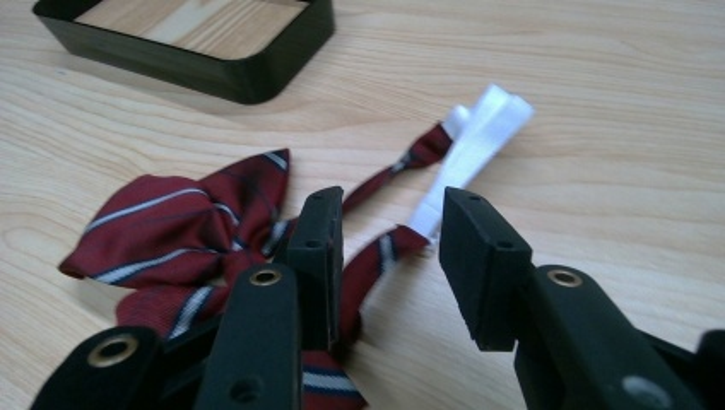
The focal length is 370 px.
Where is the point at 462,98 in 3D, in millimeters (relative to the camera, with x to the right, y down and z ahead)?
(55, -58, 202)

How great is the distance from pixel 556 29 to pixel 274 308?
0.807 feet

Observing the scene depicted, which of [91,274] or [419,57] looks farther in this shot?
[419,57]

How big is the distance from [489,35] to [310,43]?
112 millimetres

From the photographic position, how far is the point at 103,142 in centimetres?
21.4

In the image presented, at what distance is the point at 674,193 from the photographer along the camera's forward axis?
15.6 centimetres

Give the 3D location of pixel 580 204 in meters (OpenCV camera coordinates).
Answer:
(0.093, 0.000, 0.158)

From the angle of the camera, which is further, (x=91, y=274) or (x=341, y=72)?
(x=341, y=72)

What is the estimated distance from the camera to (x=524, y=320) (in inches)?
2.76

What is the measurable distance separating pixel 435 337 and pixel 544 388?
0.074 m

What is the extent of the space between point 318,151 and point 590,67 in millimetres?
157

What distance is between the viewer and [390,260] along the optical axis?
0.122 m

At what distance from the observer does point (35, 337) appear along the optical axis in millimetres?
151

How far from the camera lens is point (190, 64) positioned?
209 mm

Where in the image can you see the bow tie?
(171,226)

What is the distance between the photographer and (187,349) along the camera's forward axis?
0.064 meters

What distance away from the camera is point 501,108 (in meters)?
0.149

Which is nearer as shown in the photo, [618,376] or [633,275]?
[618,376]
